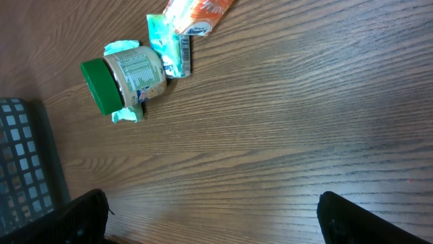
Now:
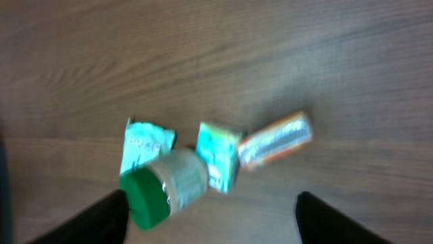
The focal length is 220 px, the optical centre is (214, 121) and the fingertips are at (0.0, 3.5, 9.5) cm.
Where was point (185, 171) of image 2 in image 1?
[133, 57]
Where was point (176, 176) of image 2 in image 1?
[122, 60]
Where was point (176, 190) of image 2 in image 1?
[124, 72]
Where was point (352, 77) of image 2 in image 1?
out of view
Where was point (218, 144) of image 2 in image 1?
[160, 26]
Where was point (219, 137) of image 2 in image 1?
[159, 18]
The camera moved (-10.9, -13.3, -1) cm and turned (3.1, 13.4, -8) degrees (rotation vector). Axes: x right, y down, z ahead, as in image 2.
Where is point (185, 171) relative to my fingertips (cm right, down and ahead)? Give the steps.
Same point in image 1: (133, 57)
Lens distortion: small
Corrected for the turn = (133, 57) rotated by (-3.1, -13.4, 8) degrees = (81, 47)
Parallax in y = 47 - 171 = -124 px
Pixels from centre = 47 - 121 = -74 px
Depth = (focal length * move down - pixels from centre * move ahead) / parallax = (220 * (-13.3) - (-74) * (-1)) / (-124) = (-2926 - 74) / (-124) = -3000 / (-124) = 24.2 cm
Right of the camera = (x - centre x) * depth / focal length = (185 - 214) * 24.2 / 220 = -3.2 cm
Down from the camera = (y - centre y) * depth / focal length = (171 - 121) * 24.2 / 220 = 5.5 cm
From the fingertips = (right, down, depth) - fingertips = (-3.2, 5.5, 24.2) - (0.0, 3.5, 9.5) = (-3.2, 2.0, 14.7) cm
Between the fingers? no
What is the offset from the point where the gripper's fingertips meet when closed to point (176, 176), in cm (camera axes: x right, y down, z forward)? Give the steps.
Same point in image 1: (122, 60)
Lens distortion: small
Corrected for the turn = (122, 60) rotated by (-3.1, -13.4, 8) degrees = (66, 48)
Parallax in y = 48 - 176 = -128 px
Pixels from centre = 48 - 121 = -73 px
Depth = (focal length * move down - pixels from centre * move ahead) / parallax = (220 * (-13.3) - (-73) * (-1)) / (-128) = (-2926 - 73) / (-128) = -2999 / (-128) = 23.4 cm
Right of the camera = (x - centre x) * depth / focal length = (176 - 214) * 23.4 / 220 = -4.0 cm
Down from the camera = (y - centre y) * depth / focal length = (176 - 121) * 23.4 / 220 = 5.8 cm
From the fingertips = (right, down, depth) - fingertips = (-4.0, 5.8, 23.4) - (0.0, 3.5, 9.5) = (-4.0, 2.3, 13.9) cm
Between the fingers? no
